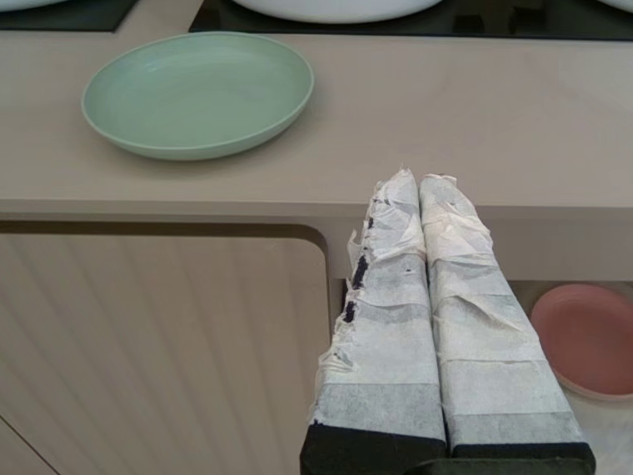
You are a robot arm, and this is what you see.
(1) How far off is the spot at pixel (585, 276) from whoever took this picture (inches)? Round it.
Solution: Roughly 18 inches.
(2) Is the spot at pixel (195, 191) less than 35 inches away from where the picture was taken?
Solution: Yep.
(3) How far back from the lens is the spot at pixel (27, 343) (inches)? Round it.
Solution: Roughly 22 inches.
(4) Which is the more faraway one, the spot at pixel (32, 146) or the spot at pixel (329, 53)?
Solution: The spot at pixel (329, 53).
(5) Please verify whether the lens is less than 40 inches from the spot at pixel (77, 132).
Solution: Yep.
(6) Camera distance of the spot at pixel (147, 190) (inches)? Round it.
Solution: Roughly 17 inches.
